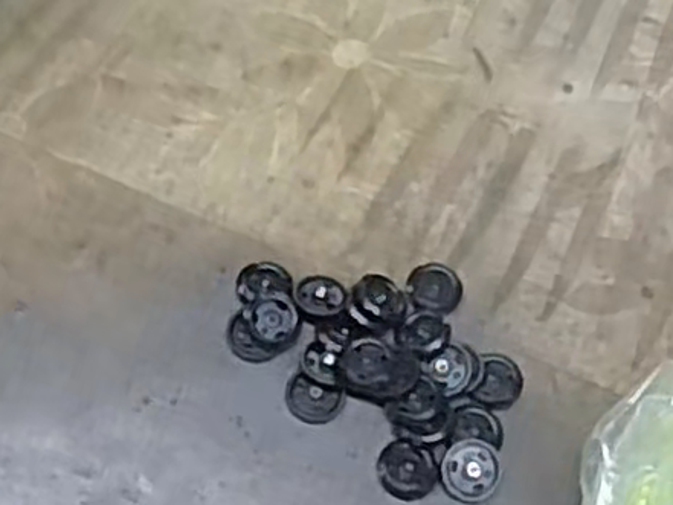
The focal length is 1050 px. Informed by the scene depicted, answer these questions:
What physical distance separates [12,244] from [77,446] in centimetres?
8.2

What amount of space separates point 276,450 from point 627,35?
241 mm

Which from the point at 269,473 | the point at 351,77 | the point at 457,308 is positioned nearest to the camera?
the point at 269,473

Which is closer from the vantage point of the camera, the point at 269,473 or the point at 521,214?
the point at 269,473

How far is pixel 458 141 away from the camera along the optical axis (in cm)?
42.2

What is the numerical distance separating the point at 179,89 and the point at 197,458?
6.00 inches

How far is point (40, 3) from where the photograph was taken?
0.431m

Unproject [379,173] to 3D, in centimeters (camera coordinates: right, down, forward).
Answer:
(1.7, -3.1, 41.1)

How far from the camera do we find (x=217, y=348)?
368 mm

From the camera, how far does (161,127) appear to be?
16.18 inches

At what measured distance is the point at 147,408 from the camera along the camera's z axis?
35.5cm

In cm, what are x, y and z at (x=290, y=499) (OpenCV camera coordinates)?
(-1.5, 8.2, 34.6)

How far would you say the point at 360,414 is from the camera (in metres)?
0.361

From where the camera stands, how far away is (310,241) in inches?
15.51

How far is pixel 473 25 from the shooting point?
45.1 centimetres

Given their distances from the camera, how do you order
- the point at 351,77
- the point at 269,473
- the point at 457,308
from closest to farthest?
the point at 269,473, the point at 457,308, the point at 351,77

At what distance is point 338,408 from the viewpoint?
1.183 feet

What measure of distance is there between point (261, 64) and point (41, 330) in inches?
5.58

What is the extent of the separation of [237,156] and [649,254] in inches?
6.42

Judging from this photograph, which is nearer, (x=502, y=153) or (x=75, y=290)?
(x=75, y=290)

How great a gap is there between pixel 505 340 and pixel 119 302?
139 millimetres

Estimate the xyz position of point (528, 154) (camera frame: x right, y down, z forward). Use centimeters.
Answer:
(7.7, -3.9, 42.2)
